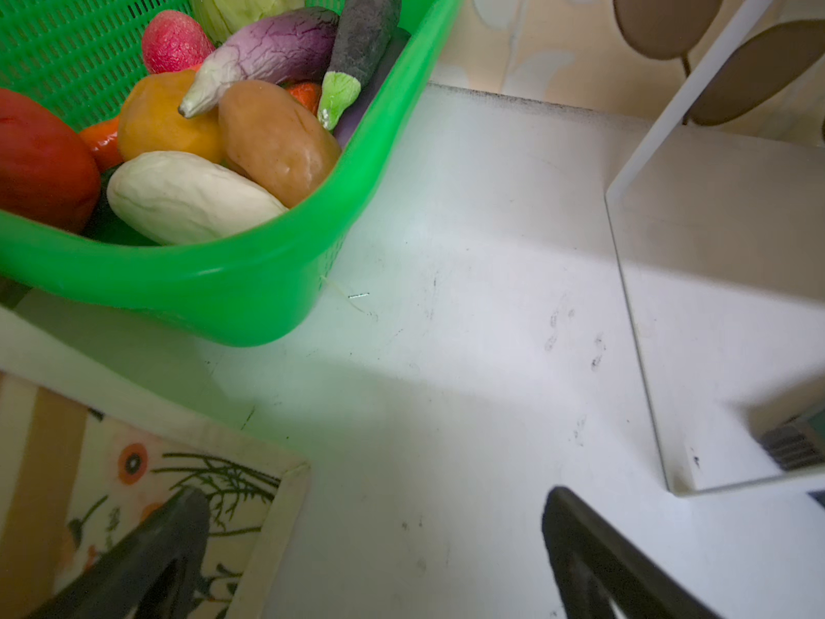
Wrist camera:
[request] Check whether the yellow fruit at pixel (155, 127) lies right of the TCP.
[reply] no
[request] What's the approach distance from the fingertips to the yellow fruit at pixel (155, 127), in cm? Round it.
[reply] 15 centimetres
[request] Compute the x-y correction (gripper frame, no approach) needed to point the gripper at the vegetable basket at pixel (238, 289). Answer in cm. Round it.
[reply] left: 4 centimetres, then up: 5 centimetres
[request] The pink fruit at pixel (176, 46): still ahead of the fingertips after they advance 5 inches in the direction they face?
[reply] yes
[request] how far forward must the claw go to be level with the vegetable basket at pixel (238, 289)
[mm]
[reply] 26 millimetres
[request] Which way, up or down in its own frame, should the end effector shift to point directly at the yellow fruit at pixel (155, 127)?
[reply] up
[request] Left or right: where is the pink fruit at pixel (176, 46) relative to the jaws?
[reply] left
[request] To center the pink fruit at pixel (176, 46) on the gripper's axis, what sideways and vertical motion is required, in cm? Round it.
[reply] left: 14 centimetres, then up: 14 centimetres
